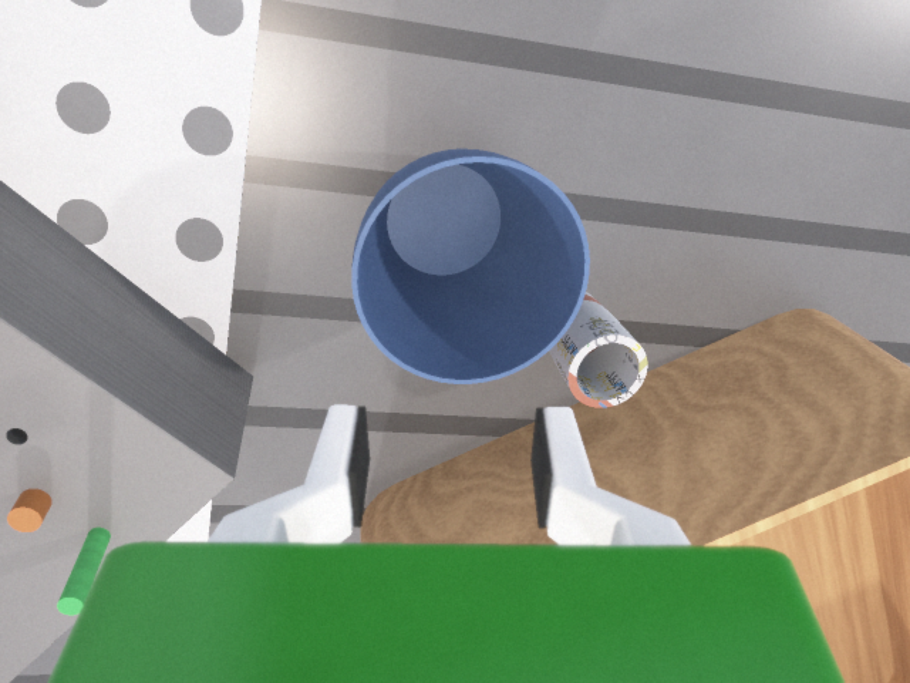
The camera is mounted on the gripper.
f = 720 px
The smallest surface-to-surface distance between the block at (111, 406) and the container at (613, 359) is 12.6 cm.
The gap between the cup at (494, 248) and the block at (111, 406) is 6.8 cm.
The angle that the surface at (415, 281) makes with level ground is 70 degrees.
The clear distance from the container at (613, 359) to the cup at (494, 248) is 1.9 cm.
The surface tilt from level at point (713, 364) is 90 degrees.
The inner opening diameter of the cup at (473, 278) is 7.6 cm.
